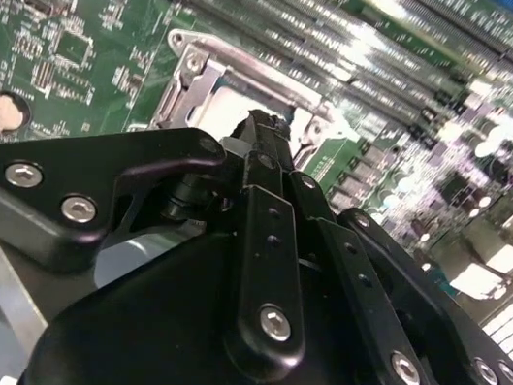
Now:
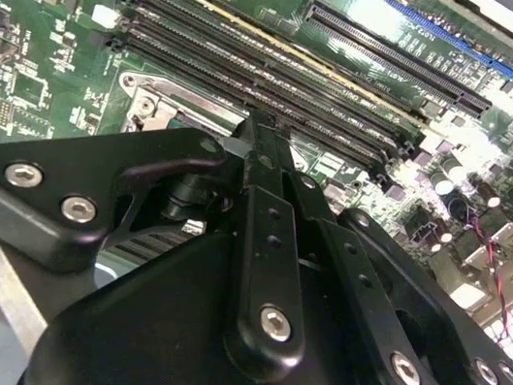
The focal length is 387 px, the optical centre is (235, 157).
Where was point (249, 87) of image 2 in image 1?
[298, 46]
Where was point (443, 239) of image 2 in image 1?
[481, 203]
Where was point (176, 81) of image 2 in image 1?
[224, 41]
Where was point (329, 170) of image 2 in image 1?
[369, 134]
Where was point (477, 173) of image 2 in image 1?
[512, 138]
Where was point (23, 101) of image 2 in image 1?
[66, 61]
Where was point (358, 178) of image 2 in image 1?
[398, 143]
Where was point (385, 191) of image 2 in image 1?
[430, 149]
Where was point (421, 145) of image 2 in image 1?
[466, 103]
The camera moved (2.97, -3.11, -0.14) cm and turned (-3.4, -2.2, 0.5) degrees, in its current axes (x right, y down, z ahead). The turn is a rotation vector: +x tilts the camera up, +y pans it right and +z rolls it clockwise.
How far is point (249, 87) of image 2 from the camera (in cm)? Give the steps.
Match in image 1: (298, 46)
Lens distortion: small
Without the rotation = (298, 46) rotated by (3.4, 2.2, -0.5) degrees = (314, 19)
Shift in y = 19 − 87 = -68 px
Pixels from centre = 19 − 157 = -138 px
Depth = (focal length × move down − pixels from centre × move ahead) ÷ shift = (387 × (-3.11) − (-138) × (-0.14)) ÷ (-68) = (-1203.57 − 19.32) ÷ (-68) = -1222.89 ÷ (-68) = 18.0 cm
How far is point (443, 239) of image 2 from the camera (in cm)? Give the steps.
Match in image 1: (481, 203)
Lens distortion: small
Without the rotation = (481, 203) rotated by (3.4, 2.2, -0.5) degrees = (501, 178)
Shift in y = 178 − 239 = -61 px
Pixels from centre = 178 − 157 = 21 px
Depth = (focal length × move down − pixels from centre × move ahead) ÷ shift = (387 × (-3.11) − 21 × (-0.14)) ÷ (-61) = (-1203.57 − (-2.94)) ÷ (-61) = -1200.63 ÷ (-61) = 19.7 cm
